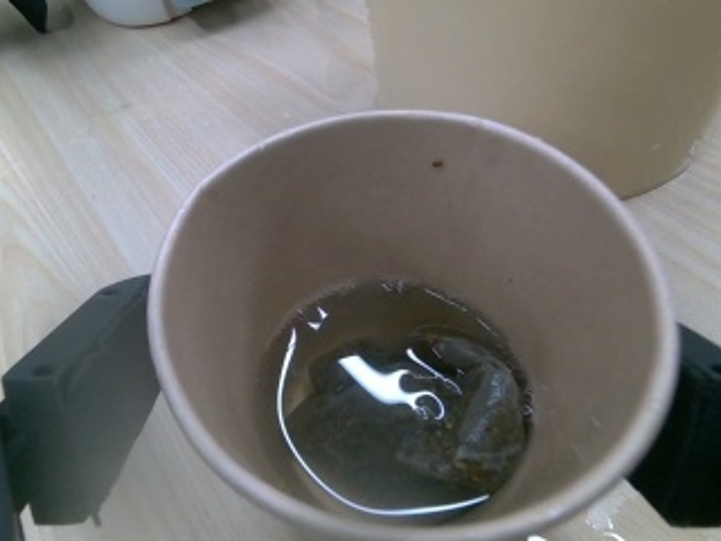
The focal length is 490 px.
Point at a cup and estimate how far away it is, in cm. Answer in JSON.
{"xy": [429, 197], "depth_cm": 10.3}
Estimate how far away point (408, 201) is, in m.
0.105
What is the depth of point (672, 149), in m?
0.165
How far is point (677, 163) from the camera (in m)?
0.173
